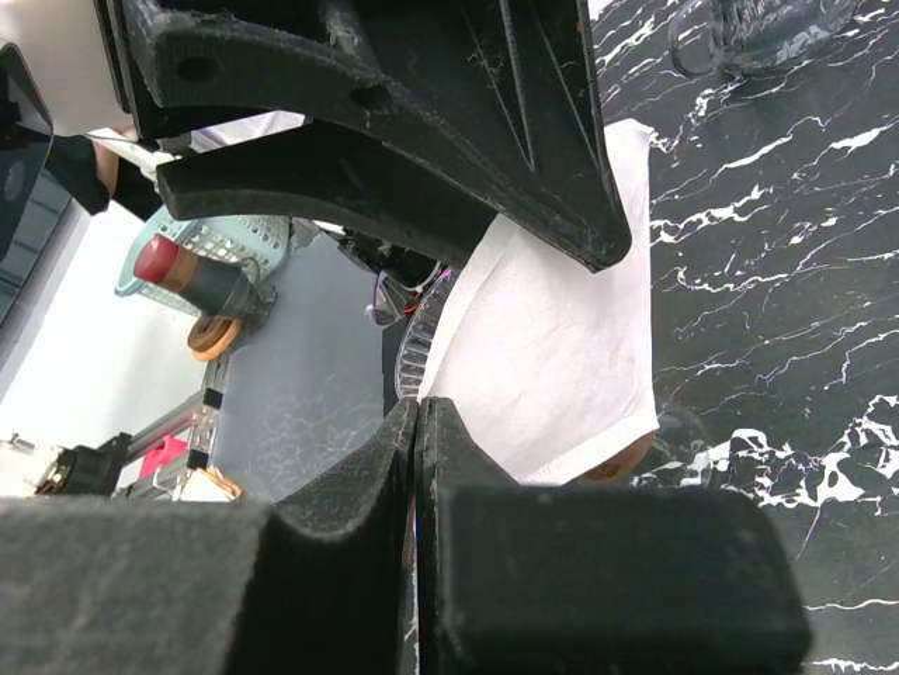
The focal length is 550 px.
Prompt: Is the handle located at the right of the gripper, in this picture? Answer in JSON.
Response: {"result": true}

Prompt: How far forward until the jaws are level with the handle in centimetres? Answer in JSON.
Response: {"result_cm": 39.7}

